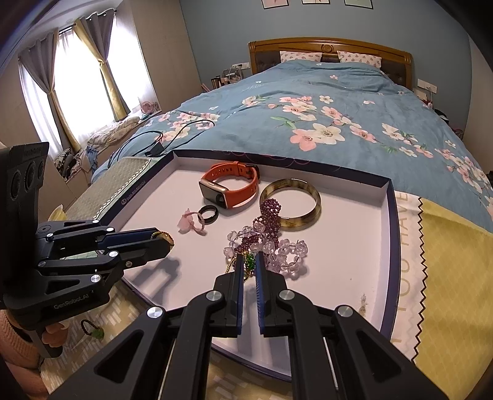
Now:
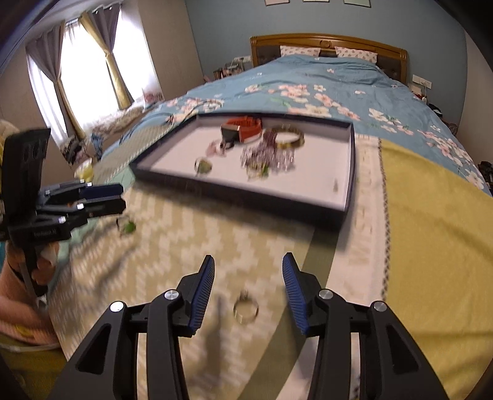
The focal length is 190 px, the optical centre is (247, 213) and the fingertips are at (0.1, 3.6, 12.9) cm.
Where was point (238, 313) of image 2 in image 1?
out of view
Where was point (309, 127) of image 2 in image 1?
[326, 182]
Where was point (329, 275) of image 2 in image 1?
out of view
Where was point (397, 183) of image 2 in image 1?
[437, 280]
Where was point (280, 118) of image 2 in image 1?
[284, 168]
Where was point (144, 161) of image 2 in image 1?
[110, 222]
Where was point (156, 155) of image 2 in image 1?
[124, 214]
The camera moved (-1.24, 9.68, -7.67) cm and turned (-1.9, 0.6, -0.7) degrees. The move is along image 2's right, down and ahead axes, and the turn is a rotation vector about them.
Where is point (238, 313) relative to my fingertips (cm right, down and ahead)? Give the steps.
Match in image 1: out of view, so can't triangulate
Estimated depth ≈ 12.4 cm
Right of the camera ≈ -0.6 cm
Down from the camera ≈ 7.3 cm
Offset = (right, down, depth) − fingertips = (-0.6, 7.3, 12.4) − (0.1, 3.6, 12.9) = (-0.7, 3.7, -0.5) cm
If I closed now, would that point be between the fingertips? no
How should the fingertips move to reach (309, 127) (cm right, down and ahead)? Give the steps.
Match in image 1: (326, 182)
Lens distortion: too large to triangulate
Estimated depth ≈ 26.6 cm
Right of the camera ≈ 9.7 cm
Down from the camera ≈ -13.5 cm
Offset = (right, down, depth) − fingertips = (9.7, -13.5, 26.6) − (0.1, 3.6, 12.9) = (9.6, -17.1, 13.7) cm
If I closed now, would that point be between the fingertips? no
